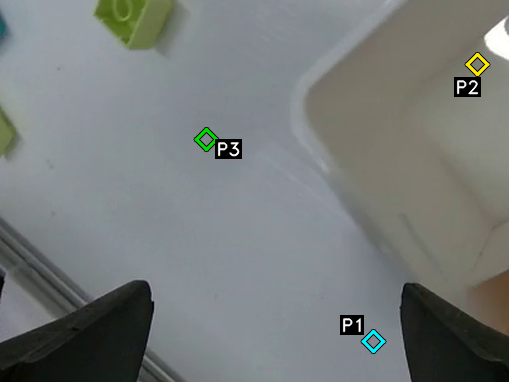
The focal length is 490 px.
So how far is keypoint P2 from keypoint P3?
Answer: 0.156 meters
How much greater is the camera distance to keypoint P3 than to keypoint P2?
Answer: 0.087 meters
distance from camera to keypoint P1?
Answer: 0.269 meters
